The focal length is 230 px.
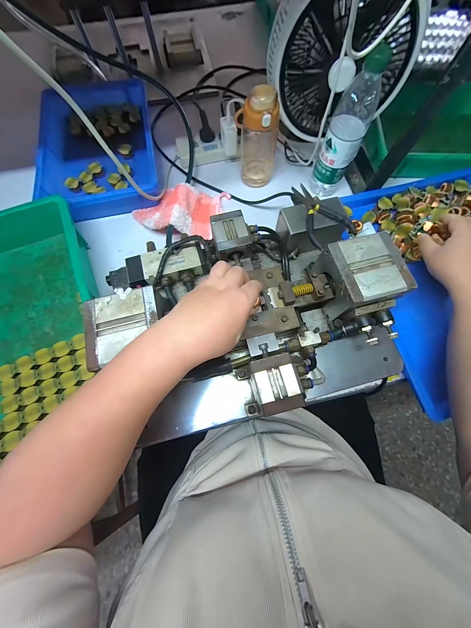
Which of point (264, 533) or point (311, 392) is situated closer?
point (264, 533)

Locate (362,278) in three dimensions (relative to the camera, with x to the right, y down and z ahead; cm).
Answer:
(16.8, -4.7, 30.0)

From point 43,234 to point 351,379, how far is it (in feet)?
2.086

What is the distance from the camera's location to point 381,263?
1.013ft

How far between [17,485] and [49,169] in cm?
62.4

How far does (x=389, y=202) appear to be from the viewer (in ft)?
1.550

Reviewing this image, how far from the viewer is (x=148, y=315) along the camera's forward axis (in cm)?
28.7

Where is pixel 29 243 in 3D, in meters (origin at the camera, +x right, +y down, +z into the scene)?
(-0.419, -0.144, 0.460)

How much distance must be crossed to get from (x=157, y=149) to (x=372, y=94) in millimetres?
455

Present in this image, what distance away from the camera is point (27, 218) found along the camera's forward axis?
434 millimetres

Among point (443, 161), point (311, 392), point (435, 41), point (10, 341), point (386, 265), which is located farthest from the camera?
point (435, 41)

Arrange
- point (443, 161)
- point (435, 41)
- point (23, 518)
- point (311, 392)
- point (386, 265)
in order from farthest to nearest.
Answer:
point (435, 41)
point (443, 161)
point (311, 392)
point (386, 265)
point (23, 518)

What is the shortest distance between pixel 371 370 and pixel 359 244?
0.192 m

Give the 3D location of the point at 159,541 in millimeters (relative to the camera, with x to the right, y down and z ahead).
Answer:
(-70, 211, 210)

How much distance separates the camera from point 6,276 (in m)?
0.438

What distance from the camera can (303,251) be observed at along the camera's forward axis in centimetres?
42.4

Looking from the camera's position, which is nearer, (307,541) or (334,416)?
(307,541)

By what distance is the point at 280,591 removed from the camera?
0.149 m

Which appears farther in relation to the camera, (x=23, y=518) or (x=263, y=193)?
(x=263, y=193)

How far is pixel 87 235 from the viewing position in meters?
0.506

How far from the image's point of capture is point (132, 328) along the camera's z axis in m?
0.283

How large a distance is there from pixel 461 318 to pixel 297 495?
0.330 metres

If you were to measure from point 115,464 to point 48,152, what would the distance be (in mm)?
672
